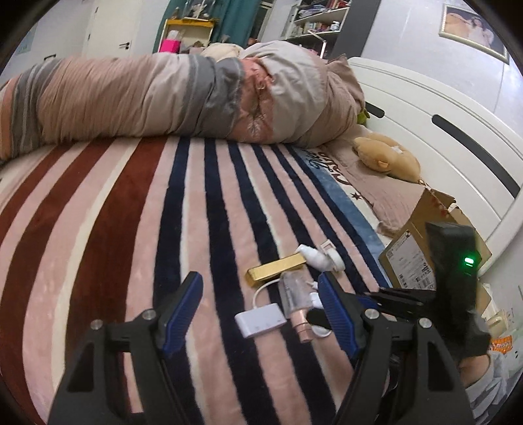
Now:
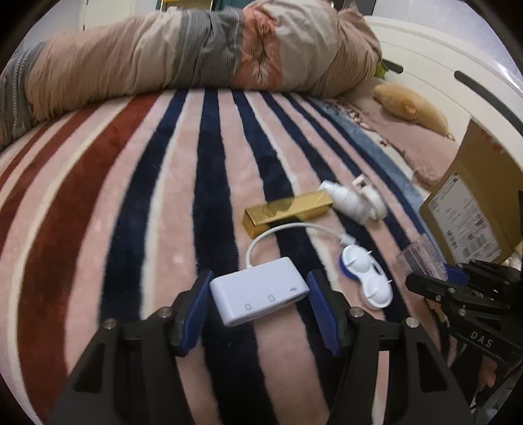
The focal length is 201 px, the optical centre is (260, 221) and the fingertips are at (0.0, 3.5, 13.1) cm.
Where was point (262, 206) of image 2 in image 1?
[258, 267]
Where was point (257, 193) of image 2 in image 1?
[254, 255]
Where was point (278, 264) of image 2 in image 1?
[270, 306]
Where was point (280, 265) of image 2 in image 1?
[272, 307]
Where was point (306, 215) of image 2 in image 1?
[288, 271]
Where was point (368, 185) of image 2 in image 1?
[333, 247]
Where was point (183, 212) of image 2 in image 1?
[204, 268]
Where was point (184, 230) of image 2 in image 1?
[206, 282]
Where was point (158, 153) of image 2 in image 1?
[176, 215]
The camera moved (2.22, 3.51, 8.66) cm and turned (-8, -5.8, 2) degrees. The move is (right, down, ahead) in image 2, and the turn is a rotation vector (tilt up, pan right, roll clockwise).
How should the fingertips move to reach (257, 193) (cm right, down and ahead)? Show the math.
In image 1: (254, 255)
Lens distortion: small
Without the rotation = (254, 255) rotated by (8, 5.8, -2) degrees = (275, 226)
Disparity in y = 226 − 193 = 33 px
Pixels from centre = 226 − 221 = 5 px
Depth = (focal length × move down − pixels from centre × move ahead) / disparity = (201 × 3.51 − 5 × 8.66) / 33 = (705.51 − 43.3) / 33 = 662.21 / 33 = 20.1 cm
Right of the camera = (x − centre x) × depth / focal length = (257 − 260) × 20.1 / 201 = -0.3 cm
Down from the camera = (y − centre y) × depth / focal length = (193 − 221) × 20.1 / 201 = -2.8 cm
From the fingertips = (right, down, depth) − fingertips = (-0.3, -2.8, 20.1) − (0.0, 3.5, 13.1) = (-0.3, -6.3, 7.0) cm
Would the fingertips close on that exact spot? no
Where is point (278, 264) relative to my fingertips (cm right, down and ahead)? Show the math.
In image 1: (270, 306)
Lens distortion: small
Without the rotation = (270, 306) rotated by (8, 5.8, -2) degrees = (292, 275)
Disparity in x = 292 − 278 = 14 px
Pixels from centre = 292 − 260 = 32 px
Depth = (focal length × move right − pixels from centre × move ahead) / disparity = (201 × 2.22 − 32 × 8.66) / 14 = (446.22 − 277.12) / 14 = 169.1 / 14 = 12.1 cm
Right of the camera = (x − centre x) × depth / focal length = (278 − 260) × 12.1 / 201 = 1.1 cm
Down from the camera = (y − centre y) × depth / focal length = (264 − 221) × 12.1 / 201 = 2.6 cm
From the fingertips = (right, down, depth) − fingertips = (1.1, 2.6, 12.1) − (0.0, 3.5, 13.1) = (1.1, -0.9, -1.0) cm
Would the fingertips close on that exact spot? maybe
